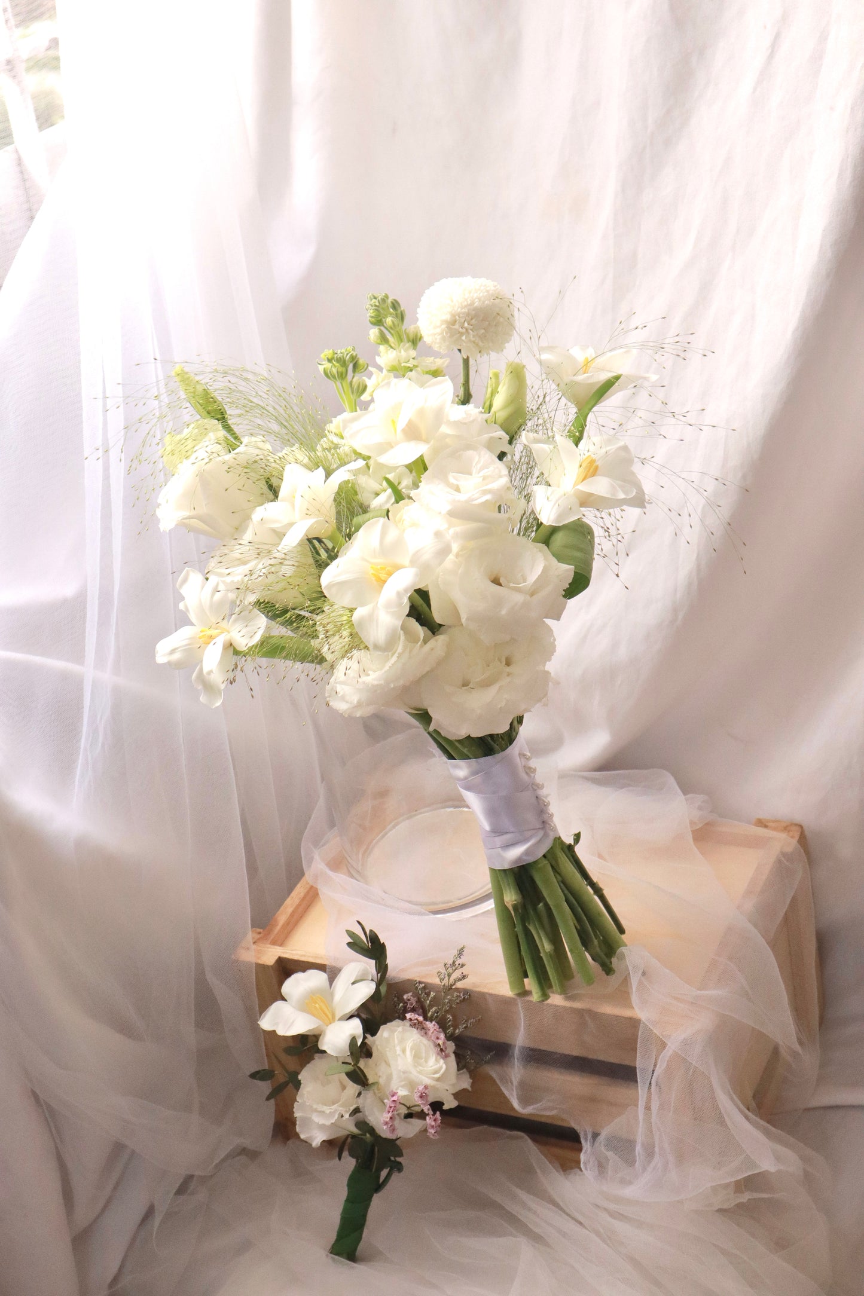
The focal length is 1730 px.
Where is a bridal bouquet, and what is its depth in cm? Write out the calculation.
Position in the image: (421, 564)
Edges: (344, 351), (566, 984)
Size in pixels = √((566 − 344)² + (984 − 351)²) = 671 px
True size ≈ 34.2 cm
Distance from the camera = focal length × true size / size in pixels = 1730 × 34.2 / 671 = 88.2 cm
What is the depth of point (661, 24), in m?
1.053
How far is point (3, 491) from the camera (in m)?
1.061
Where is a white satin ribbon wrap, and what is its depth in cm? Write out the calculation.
Position in the image: (507, 805)
Edges: (487, 756), (528, 863)
Size in pixels = √((528 − 487)² + (863 − 756)²) = 115 px
True size ≈ 6.6 cm
Distance from the camera = focal length × true size / size in pixels = 1730 × 6.6 / 115 = 99.3 cm
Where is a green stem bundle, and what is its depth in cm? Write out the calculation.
Position in the image: (544, 901)
Edges: (425, 712), (586, 984)
Size in pixels = √((586 − 425)² + (984 − 712)²) = 316 px
True size ≈ 18.6 cm
Distance from the camera = focal length × true size / size in pixels = 1730 × 18.6 / 316 = 101.8 cm
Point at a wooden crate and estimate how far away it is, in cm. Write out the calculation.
Position in the image: (579, 1021)
Edges: (268, 1037), (818, 969)
Size in pixels = √((818 − 268)² + (1037 − 969)²) = 554 px
True size ≈ 35.3 cm
Distance from the camera = focal length × true size / size in pixels = 1730 × 35.3 / 554 = 110.2 cm
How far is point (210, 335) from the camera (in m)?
1.113
